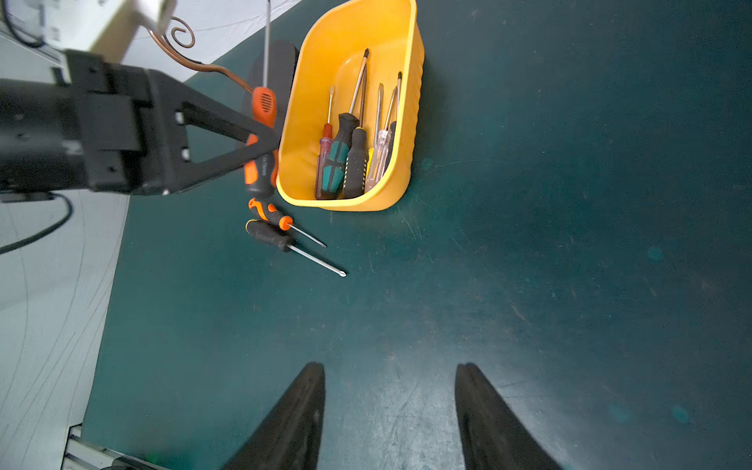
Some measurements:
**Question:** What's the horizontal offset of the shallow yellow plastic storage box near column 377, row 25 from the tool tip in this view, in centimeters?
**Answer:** Should be 0.5 centimeters to the left.

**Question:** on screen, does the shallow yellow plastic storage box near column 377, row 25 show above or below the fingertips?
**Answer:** The shallow yellow plastic storage box near column 377, row 25 appears above the fingertips in the shot.

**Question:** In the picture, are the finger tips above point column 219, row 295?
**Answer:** No.

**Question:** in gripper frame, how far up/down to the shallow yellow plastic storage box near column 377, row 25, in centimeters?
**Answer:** Move the gripper 16.2 centimeters up.

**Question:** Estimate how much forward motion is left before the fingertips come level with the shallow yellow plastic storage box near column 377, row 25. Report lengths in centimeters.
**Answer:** Still 37.3 centimeters.

